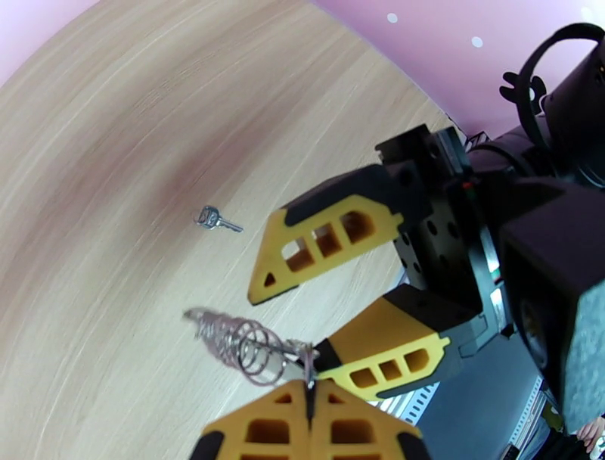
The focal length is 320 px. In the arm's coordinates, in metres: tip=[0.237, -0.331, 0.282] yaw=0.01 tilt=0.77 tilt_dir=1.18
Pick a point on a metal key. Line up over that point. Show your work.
Metal key: pixel (209, 219)
Where the gripper would land: (224, 329)
Offset right in the picture ≈ -0.023 m
Offset up in the picture ≈ 0.123 m
Picture right, in the arm's axes = (cos(yaw), sin(yaw)) = (cos(0.01), sin(0.01)) = (1.000, 0.010)
Picture up, in the arm's axes = (-sin(yaw), cos(yaw)) = (-0.010, 1.000)
Move = offset right · picture right + offset up · picture up = -0.023 · (1.000, 0.010) + 0.123 · (-0.010, 1.000) = (-0.024, 0.123) m
New position = tip + move = (0.237, -0.331) + (-0.024, 0.123) = (0.213, -0.208) m
Length of the move = √((-0.024)² + 0.123²) = 0.125 m
Lined up to begin with (within 0.02 m)? 0.125 ≥ 0.02, so no
